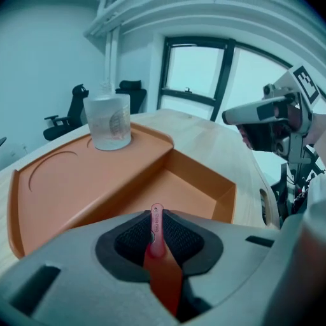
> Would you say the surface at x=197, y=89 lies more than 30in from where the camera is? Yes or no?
Yes
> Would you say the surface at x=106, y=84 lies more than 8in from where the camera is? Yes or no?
No
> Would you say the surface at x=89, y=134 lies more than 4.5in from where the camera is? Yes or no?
Yes
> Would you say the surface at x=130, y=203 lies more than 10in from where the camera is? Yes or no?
No
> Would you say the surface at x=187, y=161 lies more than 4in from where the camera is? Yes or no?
Yes
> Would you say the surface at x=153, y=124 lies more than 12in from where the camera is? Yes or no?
Yes
